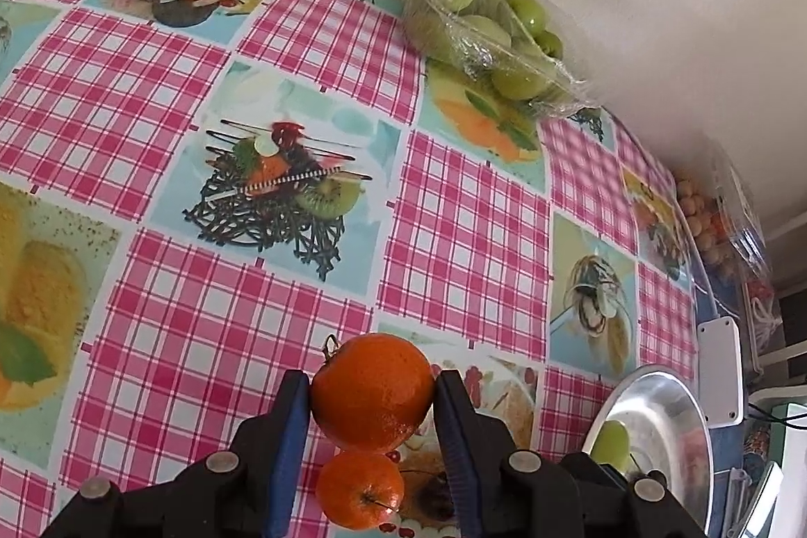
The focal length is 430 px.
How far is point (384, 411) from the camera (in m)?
0.109
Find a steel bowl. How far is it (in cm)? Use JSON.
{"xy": [657, 409], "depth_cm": 28.5}
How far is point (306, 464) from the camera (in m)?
0.180
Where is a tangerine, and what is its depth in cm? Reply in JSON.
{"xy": [371, 393], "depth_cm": 11.0}
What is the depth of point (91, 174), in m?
0.177
